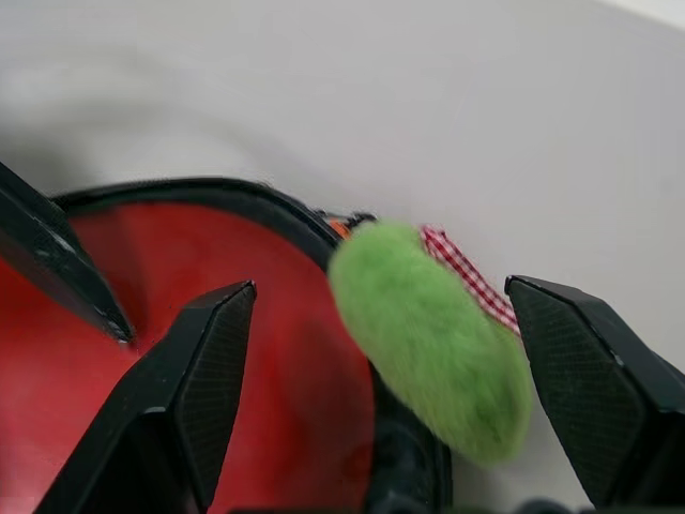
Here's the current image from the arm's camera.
Looking through the camera, the surface at (143, 215) is about 6 in away.
The distance from the camera to the green fuzzy charm at (434, 343) is 4 in.
The surface at (212, 183) appears at a camera distance of 6 in.
The 3D distance between the green fuzzy charm at (434, 343) and the surface at (282, 208) comes to 3 in.
The nearer to the camera, of the surface at (128, 324) and the surface at (193, 432), is the surface at (193, 432).
